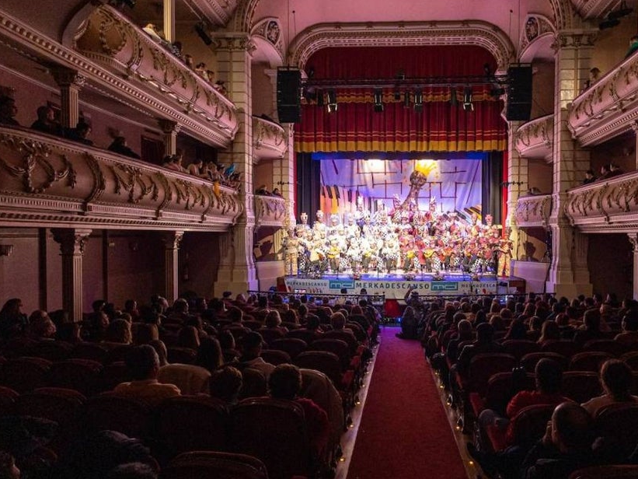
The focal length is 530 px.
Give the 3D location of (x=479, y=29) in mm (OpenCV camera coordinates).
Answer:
(5858, -7641, 18920)

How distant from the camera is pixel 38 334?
6.43m

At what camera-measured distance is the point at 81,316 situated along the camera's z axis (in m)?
8.98

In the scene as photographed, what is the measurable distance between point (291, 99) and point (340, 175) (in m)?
7.61

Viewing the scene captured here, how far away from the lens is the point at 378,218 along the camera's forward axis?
18.8 metres

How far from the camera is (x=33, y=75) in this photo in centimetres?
1021

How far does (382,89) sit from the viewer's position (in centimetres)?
1883

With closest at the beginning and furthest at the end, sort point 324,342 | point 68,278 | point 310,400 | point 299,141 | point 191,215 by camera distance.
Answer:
point 310,400 → point 324,342 → point 68,278 → point 191,215 → point 299,141

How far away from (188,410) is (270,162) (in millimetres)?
17783

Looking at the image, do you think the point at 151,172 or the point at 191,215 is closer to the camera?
the point at 151,172

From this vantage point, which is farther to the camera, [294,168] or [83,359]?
[294,168]

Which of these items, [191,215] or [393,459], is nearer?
[393,459]

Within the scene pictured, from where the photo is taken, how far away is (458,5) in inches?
712

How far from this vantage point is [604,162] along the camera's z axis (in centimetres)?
1546

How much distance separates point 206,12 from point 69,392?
1496 centimetres

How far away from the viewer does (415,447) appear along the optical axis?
475 centimetres

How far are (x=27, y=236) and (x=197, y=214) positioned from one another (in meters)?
3.64

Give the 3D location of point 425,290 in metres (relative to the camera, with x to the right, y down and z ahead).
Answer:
(3.11, 1.48, 15.20)

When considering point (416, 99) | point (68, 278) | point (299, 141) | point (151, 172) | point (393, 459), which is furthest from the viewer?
point (299, 141)

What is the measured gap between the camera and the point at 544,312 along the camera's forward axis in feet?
26.6

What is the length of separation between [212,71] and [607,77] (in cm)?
1110

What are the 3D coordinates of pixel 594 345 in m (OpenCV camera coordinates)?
(2.74, 1.06, 5.03)

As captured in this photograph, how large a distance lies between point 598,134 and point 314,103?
1048 centimetres
